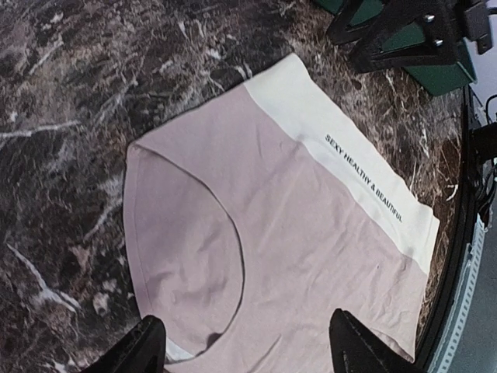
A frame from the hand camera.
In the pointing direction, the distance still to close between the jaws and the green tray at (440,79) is 28 centimeters.
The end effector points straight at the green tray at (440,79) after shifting 30 centimeters right and 11 centimeters up.
